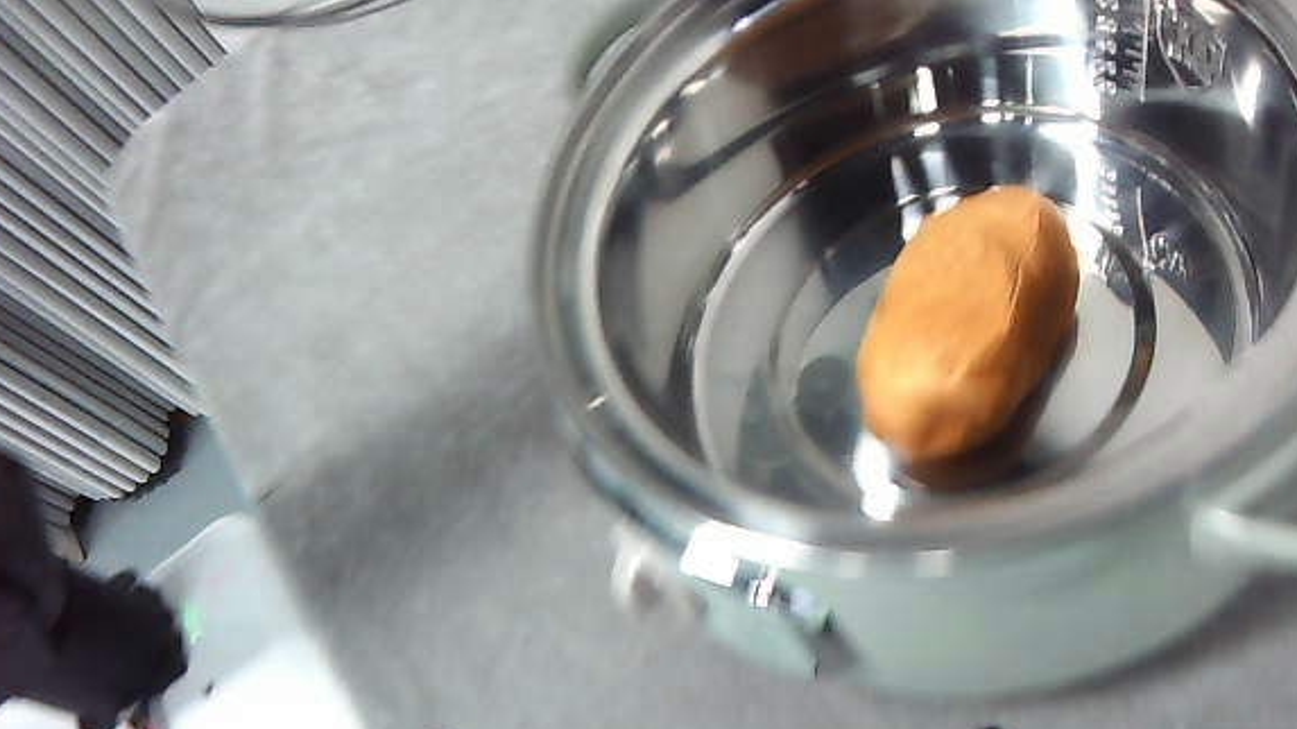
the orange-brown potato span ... 9 centimeters
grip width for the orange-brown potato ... 6 centimeters
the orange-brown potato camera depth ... 30 centimeters
